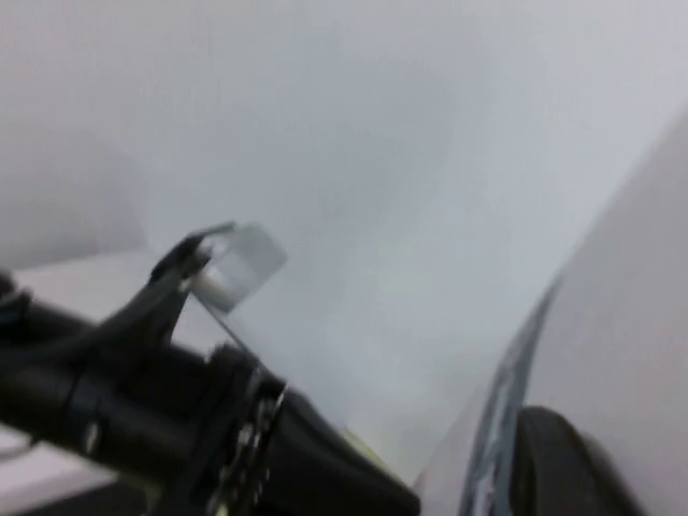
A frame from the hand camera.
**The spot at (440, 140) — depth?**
~53.6 cm

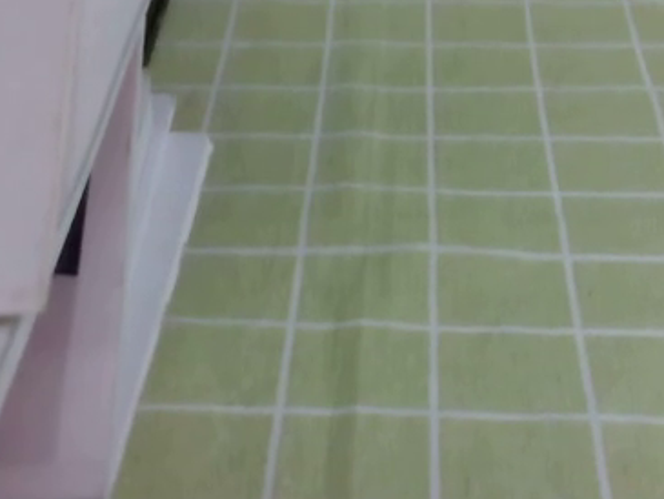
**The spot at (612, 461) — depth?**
~29.9 cm

